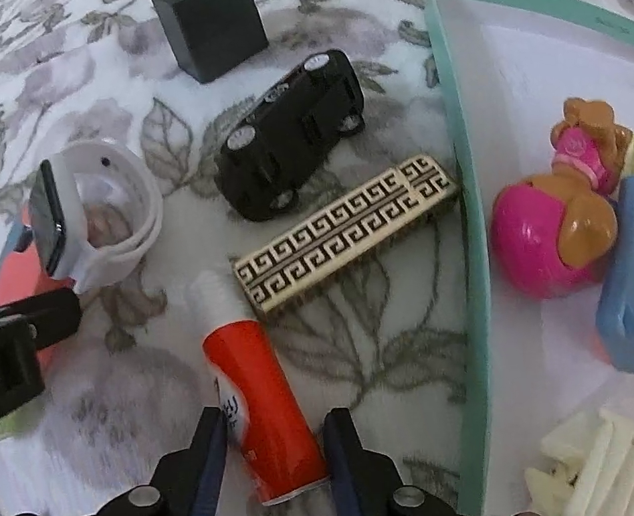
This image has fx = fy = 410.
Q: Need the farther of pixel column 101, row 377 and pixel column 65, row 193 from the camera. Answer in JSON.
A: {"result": "pixel column 101, row 377"}
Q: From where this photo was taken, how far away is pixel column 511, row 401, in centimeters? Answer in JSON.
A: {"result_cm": 11.8}
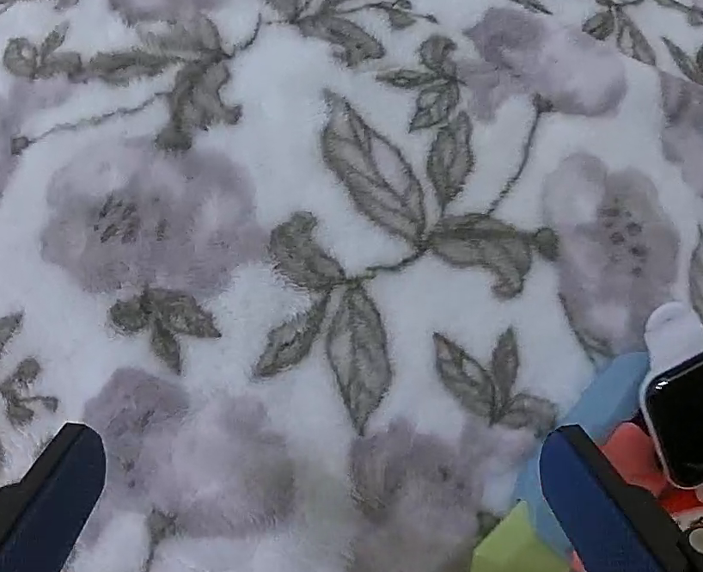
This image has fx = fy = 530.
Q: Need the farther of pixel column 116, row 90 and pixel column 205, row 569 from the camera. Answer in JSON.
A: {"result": "pixel column 116, row 90"}
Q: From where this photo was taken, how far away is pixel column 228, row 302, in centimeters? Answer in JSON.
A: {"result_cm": 15.7}
